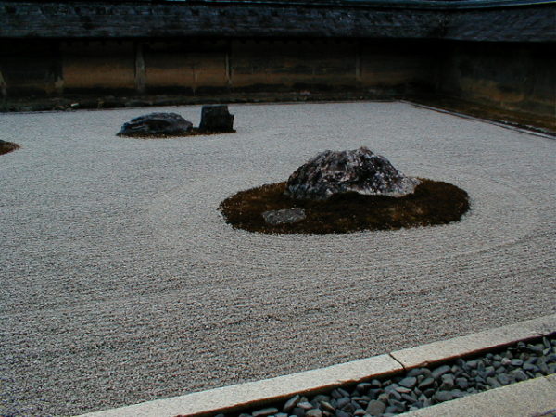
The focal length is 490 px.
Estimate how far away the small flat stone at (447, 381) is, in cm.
296.1
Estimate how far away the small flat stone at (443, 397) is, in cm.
287.3
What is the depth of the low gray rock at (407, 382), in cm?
298.8
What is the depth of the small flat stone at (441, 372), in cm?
307.4
